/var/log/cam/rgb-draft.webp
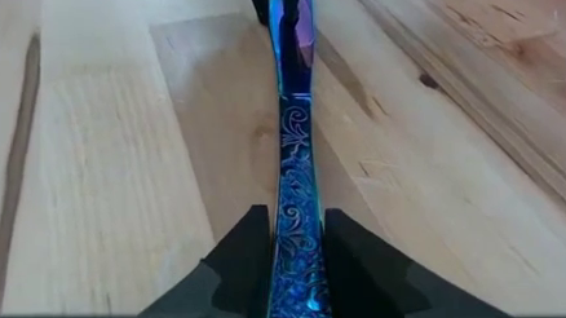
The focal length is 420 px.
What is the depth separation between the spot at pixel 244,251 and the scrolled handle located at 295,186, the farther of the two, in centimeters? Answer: By about 3.5 cm.
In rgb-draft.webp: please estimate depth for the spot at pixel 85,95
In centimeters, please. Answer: Around 14.6 cm.
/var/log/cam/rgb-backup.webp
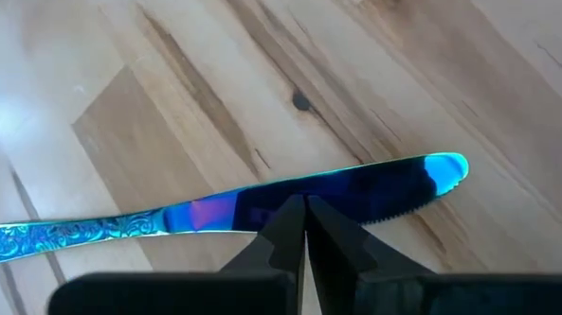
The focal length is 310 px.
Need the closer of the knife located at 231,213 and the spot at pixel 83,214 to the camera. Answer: The knife located at 231,213 is nearer the lens.
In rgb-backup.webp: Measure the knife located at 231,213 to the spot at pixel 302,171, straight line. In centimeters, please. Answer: I get 3.1 cm.
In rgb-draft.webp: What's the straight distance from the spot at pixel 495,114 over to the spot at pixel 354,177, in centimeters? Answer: About 6.3 cm, straight-line.
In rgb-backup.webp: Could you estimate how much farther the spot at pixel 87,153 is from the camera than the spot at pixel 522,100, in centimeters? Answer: Something like 5.2 cm.
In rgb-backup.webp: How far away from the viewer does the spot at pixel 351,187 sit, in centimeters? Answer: Approximately 10.5 cm.
